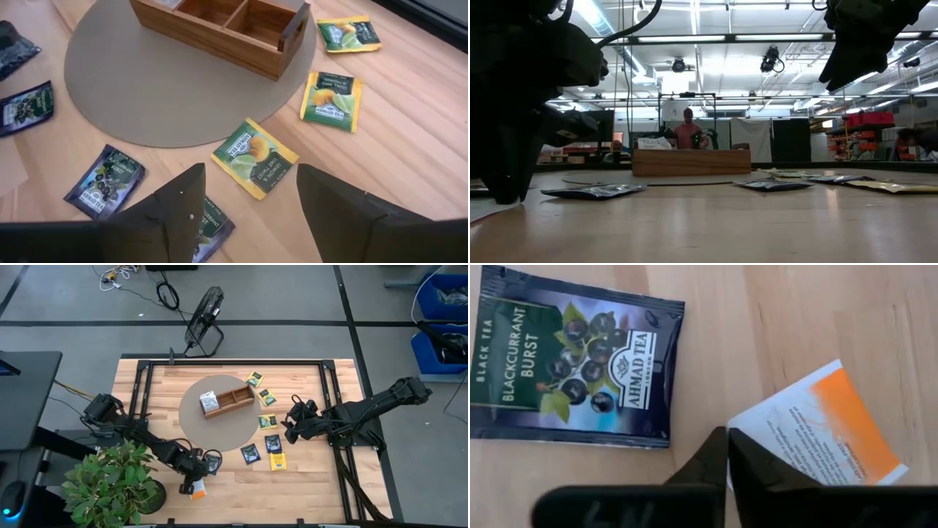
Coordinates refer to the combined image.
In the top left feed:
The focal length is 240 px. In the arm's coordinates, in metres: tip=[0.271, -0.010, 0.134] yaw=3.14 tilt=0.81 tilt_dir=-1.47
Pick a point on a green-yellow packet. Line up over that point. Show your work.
Green-yellow packet: pixel (254, 157)
Going straight down, the gripper lands at: (258, 214)
Offset right in the picture ≈ -0.001 m
Offset up in the picture ≈ 0.059 m
Picture right, in the arm's axes = (cos(yaw), sin(yaw)) = (cos(3.14), sin(3.14)) = (-1.000, 0.002)
Picture up, in the arm's axes = (-sin(yaw), cos(yaw)) = (-0.002, -1.000)
Move = offset right × picture right + offset up × picture up = -0.001 × (-1.000, 0.002) + 0.059 × (-0.002, -1.000) = (0.001, -0.059) m
Goal = tip + move = (0.271, -0.010) + (0.001, -0.059) = (0.272, -0.069) m
Length of the move = √(0.001² + (-0.059)²) = 0.059 m
Already lined up (within 0.02 m)? 0.059 ≥ 0.02, so no
